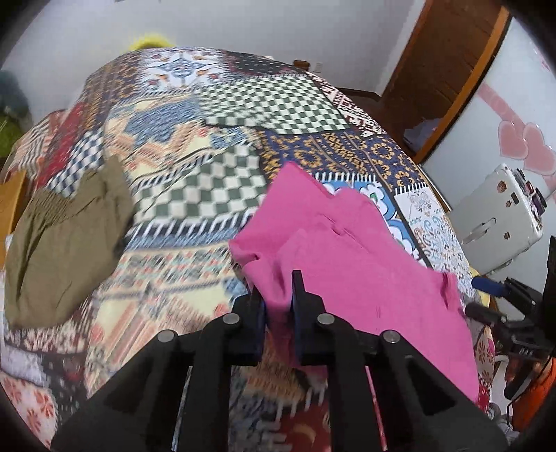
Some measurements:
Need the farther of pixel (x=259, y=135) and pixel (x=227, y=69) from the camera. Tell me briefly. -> Looks like pixel (x=227, y=69).
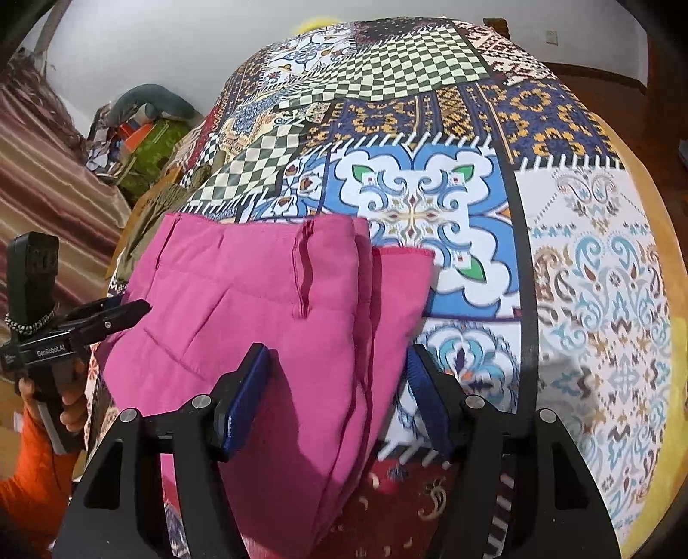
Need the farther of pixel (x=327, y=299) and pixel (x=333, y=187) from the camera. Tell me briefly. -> Looks like pixel (x=333, y=187).
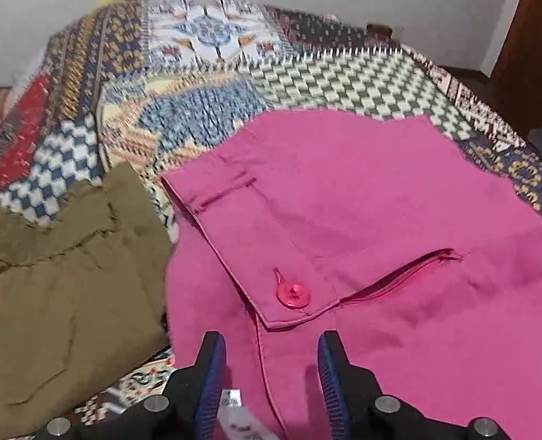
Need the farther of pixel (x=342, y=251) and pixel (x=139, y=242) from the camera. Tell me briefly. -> Looks like pixel (x=139, y=242).
